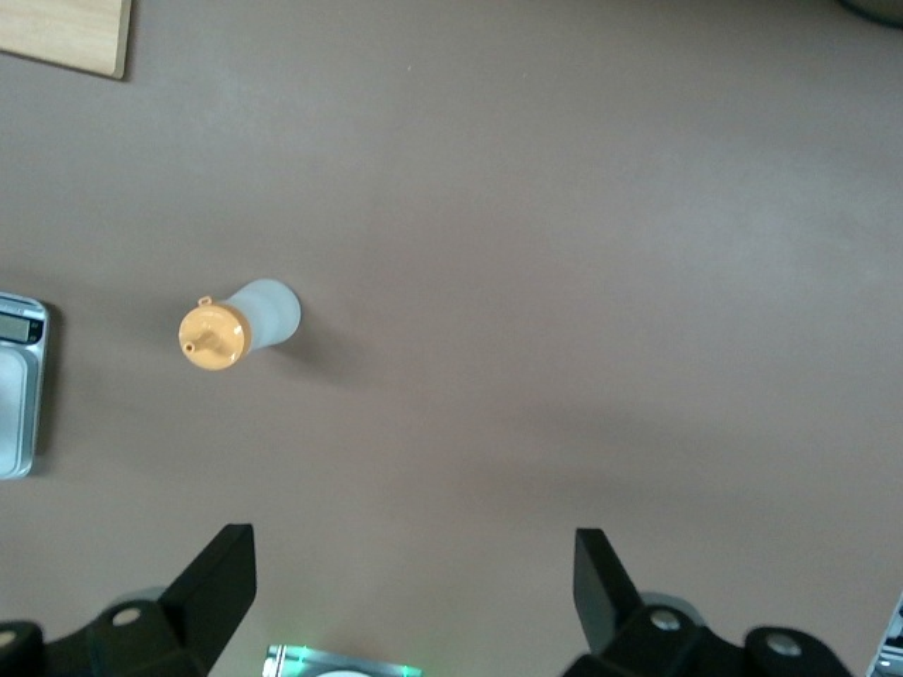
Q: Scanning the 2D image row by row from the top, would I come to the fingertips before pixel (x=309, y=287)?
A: no
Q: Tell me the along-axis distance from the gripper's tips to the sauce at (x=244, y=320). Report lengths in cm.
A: ~30 cm
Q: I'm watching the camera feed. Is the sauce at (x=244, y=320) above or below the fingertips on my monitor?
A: above
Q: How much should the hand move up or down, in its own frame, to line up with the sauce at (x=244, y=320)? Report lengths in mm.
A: up: 42 mm
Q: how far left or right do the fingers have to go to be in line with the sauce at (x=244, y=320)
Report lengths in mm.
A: left: 163 mm
